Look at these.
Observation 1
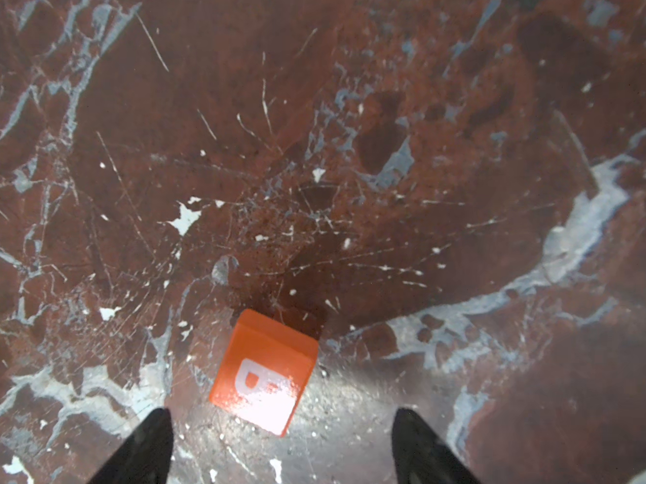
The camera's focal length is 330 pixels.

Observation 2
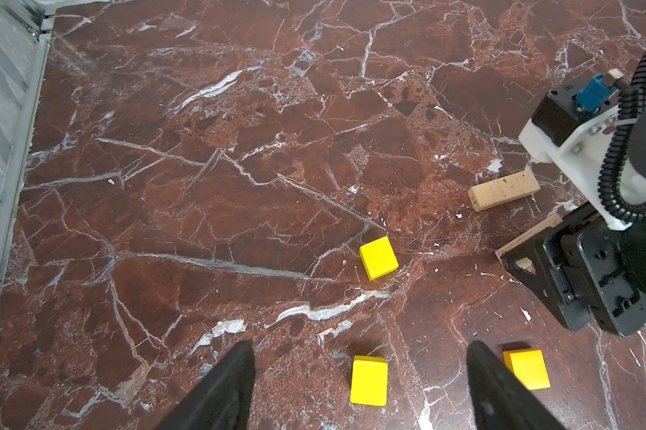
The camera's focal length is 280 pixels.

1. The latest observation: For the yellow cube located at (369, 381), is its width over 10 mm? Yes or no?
Yes.
